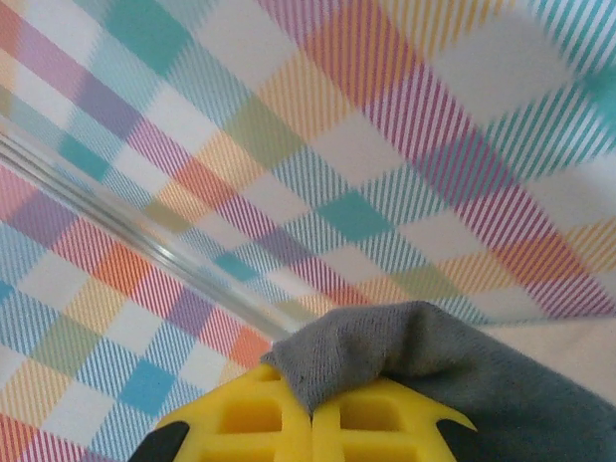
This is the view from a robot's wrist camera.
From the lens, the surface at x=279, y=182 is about twenty-two inches away.
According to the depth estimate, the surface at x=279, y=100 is eighteen inches from the camera.
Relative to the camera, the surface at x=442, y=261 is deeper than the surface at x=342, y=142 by four inches.
